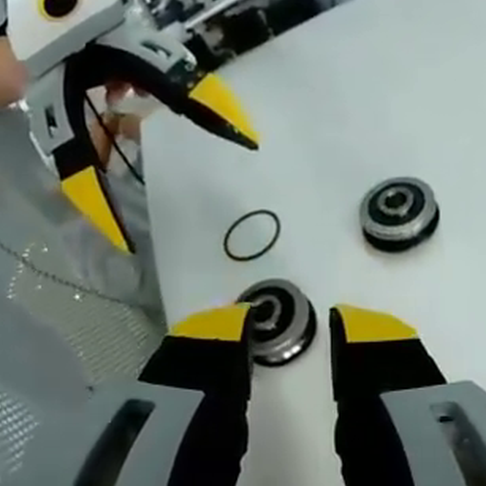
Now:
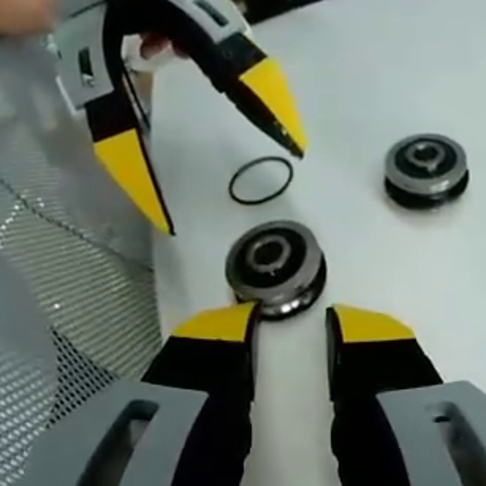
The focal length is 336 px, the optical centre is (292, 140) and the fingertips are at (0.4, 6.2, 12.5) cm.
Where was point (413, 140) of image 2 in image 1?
[384, 186]
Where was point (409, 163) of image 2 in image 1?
[381, 212]
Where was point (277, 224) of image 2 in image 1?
[269, 282]
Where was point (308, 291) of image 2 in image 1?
[301, 339]
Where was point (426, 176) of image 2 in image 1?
[399, 222]
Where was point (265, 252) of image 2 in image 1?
[260, 311]
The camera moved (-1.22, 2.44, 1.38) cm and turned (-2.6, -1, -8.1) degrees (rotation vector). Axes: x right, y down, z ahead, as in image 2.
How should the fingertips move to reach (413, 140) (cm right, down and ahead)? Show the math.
Same point in image 1: (384, 186)
Lens distortion: small
Corrected for the turn = (384, 186) rotated by (2.6, 1, 8.1) degrees = (383, 184)
Shift in y = 184 − 140 = 44 px
Pixels from centre = 184 − 140 = 44 px
Depth = (focal length × move down − pixels from centre × move ahead) ÷ shift = (336 × 2.44 − 44 × 1.38) ÷ 44 = (819.84 − 60.72) ÷ 44 = 759.12 ÷ 44 = 17.3 cm
Right of the camera ≈ 6.5 cm
Down from the camera ≈ 0.0 cm
From the fingertips = (right, down, depth) − fingertips = (6.5, 0.0, 17.3) − (0.4, 6.2, 12.5) = (6.1, -6.2, 4.8) cm
Between the fingers? no
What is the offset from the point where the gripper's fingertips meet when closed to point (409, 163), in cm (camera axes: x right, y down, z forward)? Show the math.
Same point in image 1: (381, 212)
Lens distortion: small
Corrected for the turn = (381, 212) rotated by (2.6, 1, 8.1) degrees = (376, 209)
Shift in y = 209 − 163 = 46 px
Pixels from centre = 209 − 140 = 69 px
Depth = (focal length × move down − pixels from centre × move ahead) ÷ shift = (336 × 2.44 − 69 × 1.38) ÷ 46 = (819.84 − 95.22) ÷ 46 = 724.62 ÷ 46 = 15.8 cm
Right of the camera ≈ 5.7 cm
Down from the camera ≈ 1.1 cm
From the fingertips = (right, down, depth) − fingertips = (5.7, 1.1, 15.8) − (0.4, 6.2, 12.5) = (5.3, -5.1, 3.3) cm
Between the fingers? no
